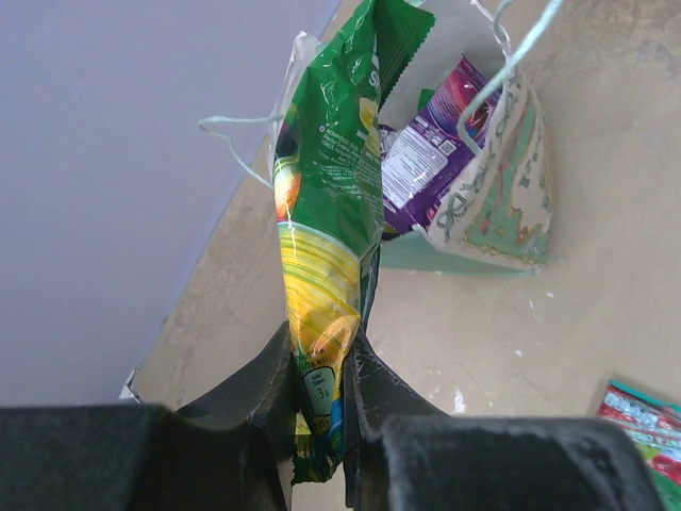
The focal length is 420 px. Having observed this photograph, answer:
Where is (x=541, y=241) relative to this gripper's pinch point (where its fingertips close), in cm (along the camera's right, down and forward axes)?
(20.4, -4.3, 26.6)

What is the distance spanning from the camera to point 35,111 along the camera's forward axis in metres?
0.44

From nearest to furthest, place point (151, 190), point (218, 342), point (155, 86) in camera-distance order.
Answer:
point (155, 86) < point (151, 190) < point (218, 342)

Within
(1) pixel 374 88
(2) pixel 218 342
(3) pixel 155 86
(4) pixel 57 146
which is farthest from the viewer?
(2) pixel 218 342

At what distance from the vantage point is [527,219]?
354 millimetres

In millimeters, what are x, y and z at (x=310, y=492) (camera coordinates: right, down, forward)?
(-46, 303, 535)

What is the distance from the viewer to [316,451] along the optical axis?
10.8 centimetres

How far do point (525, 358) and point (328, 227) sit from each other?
40.3cm

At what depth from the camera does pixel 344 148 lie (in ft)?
0.42

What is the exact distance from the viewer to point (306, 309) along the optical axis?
0.11 m

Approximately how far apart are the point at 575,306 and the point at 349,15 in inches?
20.57

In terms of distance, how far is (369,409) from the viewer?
73 mm

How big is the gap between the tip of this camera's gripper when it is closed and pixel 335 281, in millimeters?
39

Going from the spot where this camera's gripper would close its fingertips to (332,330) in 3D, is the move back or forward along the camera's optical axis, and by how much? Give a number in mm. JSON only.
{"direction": "back", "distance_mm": 35}

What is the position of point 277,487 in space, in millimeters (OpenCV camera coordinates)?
(-13, 42, 76)

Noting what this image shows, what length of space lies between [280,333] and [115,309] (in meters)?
0.61

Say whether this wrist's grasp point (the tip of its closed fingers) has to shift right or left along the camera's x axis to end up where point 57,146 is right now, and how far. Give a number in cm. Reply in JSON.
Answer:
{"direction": "left", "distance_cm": 32.1}

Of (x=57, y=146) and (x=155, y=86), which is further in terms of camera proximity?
(x=155, y=86)

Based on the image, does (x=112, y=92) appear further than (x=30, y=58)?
Yes

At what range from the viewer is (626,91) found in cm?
44.4

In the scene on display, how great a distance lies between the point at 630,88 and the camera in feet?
1.45

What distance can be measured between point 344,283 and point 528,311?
397 mm

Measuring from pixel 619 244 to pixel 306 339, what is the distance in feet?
1.41

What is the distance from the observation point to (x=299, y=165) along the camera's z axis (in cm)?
12.2

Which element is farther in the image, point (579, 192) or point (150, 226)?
point (150, 226)

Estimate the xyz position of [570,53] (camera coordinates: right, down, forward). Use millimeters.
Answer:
(262, -239, 476)

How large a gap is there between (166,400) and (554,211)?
2.077ft
